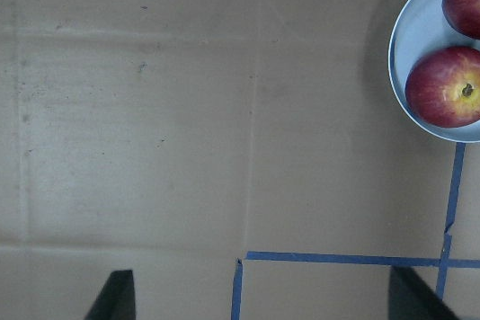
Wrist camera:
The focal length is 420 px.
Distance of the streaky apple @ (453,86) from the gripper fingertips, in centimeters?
31.0 cm.
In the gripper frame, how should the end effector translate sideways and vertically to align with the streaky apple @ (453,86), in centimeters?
Right 19.4 cm, up 7.5 cm.
